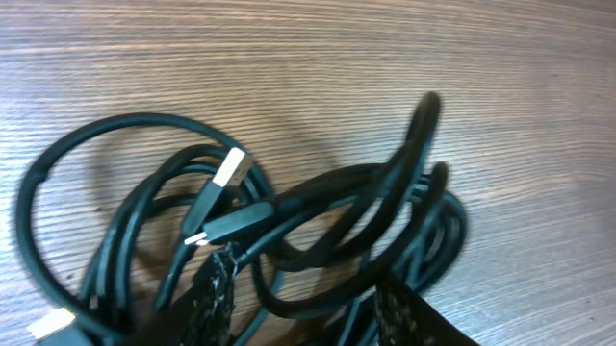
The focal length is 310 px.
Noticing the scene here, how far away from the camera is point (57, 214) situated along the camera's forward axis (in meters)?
0.13

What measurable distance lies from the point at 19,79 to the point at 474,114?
248 millimetres

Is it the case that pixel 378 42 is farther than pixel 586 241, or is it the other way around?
pixel 586 241

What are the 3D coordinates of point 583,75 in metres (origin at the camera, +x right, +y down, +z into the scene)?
(0.231, -0.083, 0.260)

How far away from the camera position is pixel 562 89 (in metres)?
0.25

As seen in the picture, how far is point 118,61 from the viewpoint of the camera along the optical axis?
0.14m

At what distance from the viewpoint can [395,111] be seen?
7.49 inches

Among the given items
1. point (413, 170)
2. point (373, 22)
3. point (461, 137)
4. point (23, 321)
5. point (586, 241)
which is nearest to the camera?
point (413, 170)

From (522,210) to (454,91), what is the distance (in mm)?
103

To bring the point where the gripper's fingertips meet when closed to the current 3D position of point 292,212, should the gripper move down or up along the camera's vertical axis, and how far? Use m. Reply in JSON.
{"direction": "up", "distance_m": 0.019}

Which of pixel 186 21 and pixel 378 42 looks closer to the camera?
pixel 186 21

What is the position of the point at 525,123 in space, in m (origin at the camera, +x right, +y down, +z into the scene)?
(0.162, -0.038, 0.232)

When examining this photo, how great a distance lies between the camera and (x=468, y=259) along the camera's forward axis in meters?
0.21

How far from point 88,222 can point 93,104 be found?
0.05 metres

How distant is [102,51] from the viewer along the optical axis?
0.447 feet

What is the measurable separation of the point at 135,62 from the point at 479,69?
21.4cm

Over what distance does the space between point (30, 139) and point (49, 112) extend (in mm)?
13

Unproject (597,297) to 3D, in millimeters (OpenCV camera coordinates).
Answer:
(238, 102, 255)

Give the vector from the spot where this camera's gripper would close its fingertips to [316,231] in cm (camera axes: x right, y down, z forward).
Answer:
(0.5, -0.3, 7.4)

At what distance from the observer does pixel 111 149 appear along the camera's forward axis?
13.6cm

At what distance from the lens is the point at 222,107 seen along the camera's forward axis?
0.505 feet

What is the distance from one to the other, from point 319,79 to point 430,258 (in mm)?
108

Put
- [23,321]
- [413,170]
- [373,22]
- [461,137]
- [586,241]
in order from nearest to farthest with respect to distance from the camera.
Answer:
1. [413,170]
2. [23,321]
3. [373,22]
4. [461,137]
5. [586,241]

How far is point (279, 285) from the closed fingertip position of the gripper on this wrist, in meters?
0.07

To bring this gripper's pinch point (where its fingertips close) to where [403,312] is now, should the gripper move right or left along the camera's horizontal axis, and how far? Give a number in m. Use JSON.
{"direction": "right", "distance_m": 0.023}

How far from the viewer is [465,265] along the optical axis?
206mm

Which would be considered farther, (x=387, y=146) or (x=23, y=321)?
(x=387, y=146)
